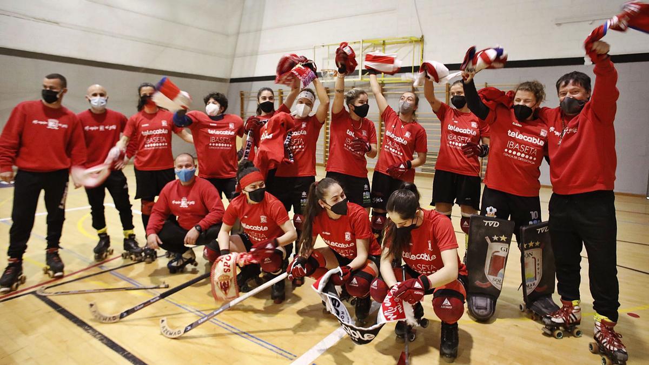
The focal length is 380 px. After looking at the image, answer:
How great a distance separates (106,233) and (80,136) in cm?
121

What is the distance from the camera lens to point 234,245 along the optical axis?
3.38 metres

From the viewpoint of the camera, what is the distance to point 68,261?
4109mm

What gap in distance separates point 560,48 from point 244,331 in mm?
9256

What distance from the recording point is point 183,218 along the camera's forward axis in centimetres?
370

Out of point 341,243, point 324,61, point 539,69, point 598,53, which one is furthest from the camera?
point 324,61

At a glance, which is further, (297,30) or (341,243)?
(297,30)

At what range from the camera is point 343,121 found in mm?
3660

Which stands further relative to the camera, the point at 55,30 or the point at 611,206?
the point at 55,30

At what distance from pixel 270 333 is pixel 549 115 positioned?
2557mm

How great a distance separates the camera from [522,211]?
2.97 meters

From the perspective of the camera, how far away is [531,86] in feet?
9.05

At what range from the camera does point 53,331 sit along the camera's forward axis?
2.69 metres

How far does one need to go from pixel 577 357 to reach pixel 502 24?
876 centimetres

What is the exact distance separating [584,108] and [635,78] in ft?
24.6

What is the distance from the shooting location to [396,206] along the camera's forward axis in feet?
7.65

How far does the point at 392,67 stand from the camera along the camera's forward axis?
349cm

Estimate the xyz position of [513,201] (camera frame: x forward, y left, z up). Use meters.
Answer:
(2.98, -1.48, -0.15)

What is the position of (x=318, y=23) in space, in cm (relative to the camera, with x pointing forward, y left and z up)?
(1199, 20, 502)

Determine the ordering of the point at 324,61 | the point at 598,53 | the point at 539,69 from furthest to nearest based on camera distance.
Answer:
1. the point at 324,61
2. the point at 539,69
3. the point at 598,53

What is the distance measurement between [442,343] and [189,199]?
256cm

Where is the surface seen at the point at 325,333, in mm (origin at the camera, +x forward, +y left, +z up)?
(2713, -6, -1077)
